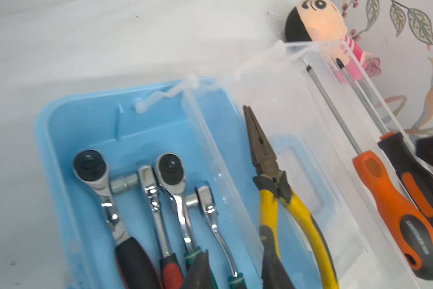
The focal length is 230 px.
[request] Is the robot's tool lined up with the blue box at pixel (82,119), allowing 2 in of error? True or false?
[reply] false
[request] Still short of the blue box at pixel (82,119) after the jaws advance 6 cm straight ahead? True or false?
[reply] true
